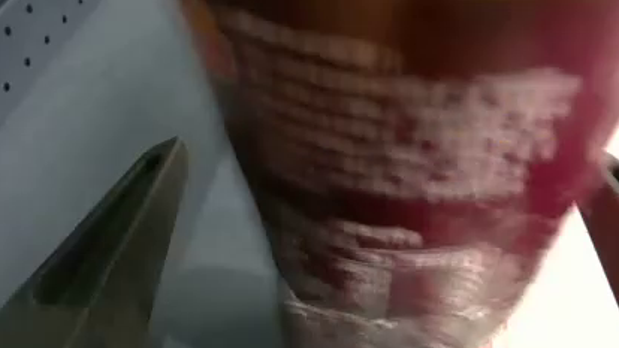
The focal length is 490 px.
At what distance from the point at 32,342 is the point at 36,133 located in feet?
0.947

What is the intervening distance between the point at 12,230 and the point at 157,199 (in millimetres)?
215

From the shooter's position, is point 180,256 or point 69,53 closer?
point 180,256

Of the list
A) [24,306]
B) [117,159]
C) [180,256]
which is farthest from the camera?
[117,159]

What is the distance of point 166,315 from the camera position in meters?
0.235

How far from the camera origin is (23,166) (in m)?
0.307

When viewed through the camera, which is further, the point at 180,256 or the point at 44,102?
the point at 44,102

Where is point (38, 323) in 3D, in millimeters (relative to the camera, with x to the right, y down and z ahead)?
(-40, 22, 76)

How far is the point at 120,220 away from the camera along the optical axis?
3.75 inches

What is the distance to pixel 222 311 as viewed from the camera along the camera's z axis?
233 mm

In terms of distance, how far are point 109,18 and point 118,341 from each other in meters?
0.373

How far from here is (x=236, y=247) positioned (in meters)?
0.254

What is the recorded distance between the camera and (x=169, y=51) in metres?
0.369

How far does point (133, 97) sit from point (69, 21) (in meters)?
0.117

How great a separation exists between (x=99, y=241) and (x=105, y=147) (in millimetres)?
238

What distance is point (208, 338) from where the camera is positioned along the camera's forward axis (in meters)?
0.225

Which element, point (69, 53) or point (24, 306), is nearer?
point (24, 306)

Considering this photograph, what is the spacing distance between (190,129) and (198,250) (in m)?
0.089

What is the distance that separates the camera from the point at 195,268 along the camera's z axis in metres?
0.249

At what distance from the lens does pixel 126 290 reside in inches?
3.58

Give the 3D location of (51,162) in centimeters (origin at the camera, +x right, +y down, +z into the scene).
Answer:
(-15.3, -0.7, 30.8)

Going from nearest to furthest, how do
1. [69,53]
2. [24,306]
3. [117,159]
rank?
1. [24,306]
2. [117,159]
3. [69,53]

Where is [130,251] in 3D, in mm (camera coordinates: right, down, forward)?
(-32, 14, 93)
